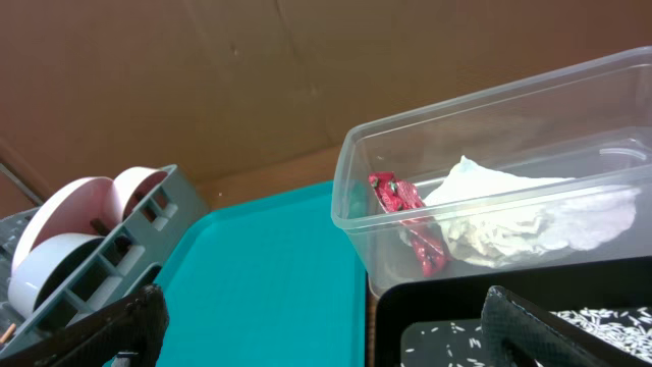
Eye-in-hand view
camera range to the spot at pixel 527,72 - 52.7cm
camera depth of the spot at pixel 163,41 - 57.9cm
the spot at pixel 595,189 range from camera - 21.8cm
the spot at pixel 427,345 distance from viewpoint - 26.6cm
camera depth of the spot at pixel 517,19 - 48.8cm
the spot at pixel 334,47 depth estimate - 54.6cm
